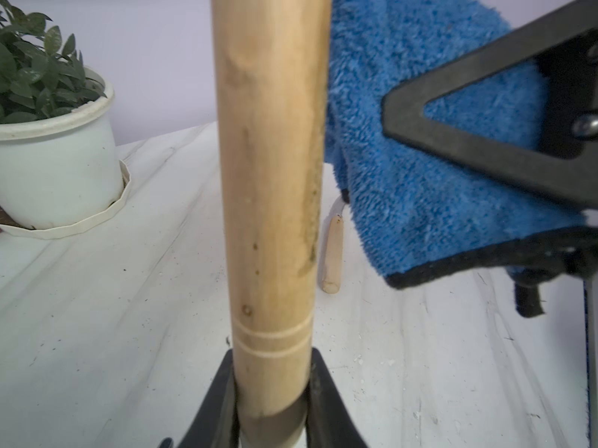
Question: Is the surface at (12,182) nearer the camera than the surface at (14,395), or is it the reverse?
Options: the surface at (12,182) | the surface at (14,395)
Answer: the surface at (14,395)

Question: I'd like the distance from the camera to the surface at (88,385).
Options: 20.6 cm | 33.7 cm
Answer: 20.6 cm

Question: Need depth of the surface at (335,72) from the camera.
Options: 5.3 cm | 16.9 cm | 9.4 cm
Answer: 9.4 cm

Question: For this photo, is the surface at (271,368) or the surface at (430,359) closer to the camera?
Options: the surface at (430,359) | the surface at (271,368)
Answer: the surface at (271,368)

Question: Find the distance between the surface at (95,201) and the camera.
Options: 52.7 cm | 94.8 cm | 29.3 cm | 170.5 cm
Answer: 29.3 cm

Question: How much is the distance from the surface at (14,395) to the surface at (95,201)?
Options: 41.4 cm | 19.2 cm | 28.2 cm
Answer: 19.2 cm

